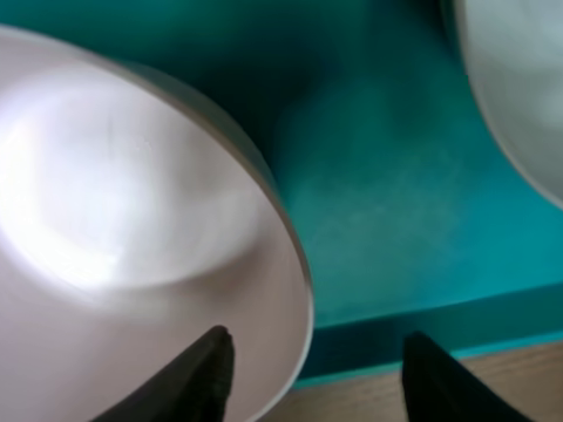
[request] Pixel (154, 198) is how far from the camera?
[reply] 5.2 inches.
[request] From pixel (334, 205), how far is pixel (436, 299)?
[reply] 2.3 inches.
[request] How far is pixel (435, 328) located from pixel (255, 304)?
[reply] 2.8 inches.
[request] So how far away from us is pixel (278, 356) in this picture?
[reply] 4.1 inches.
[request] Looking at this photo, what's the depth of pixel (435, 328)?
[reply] 5.6 inches.
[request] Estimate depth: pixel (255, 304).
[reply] 5.0 inches.
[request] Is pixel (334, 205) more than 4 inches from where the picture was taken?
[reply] Yes.
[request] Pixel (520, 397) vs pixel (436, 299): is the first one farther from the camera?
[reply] Yes.
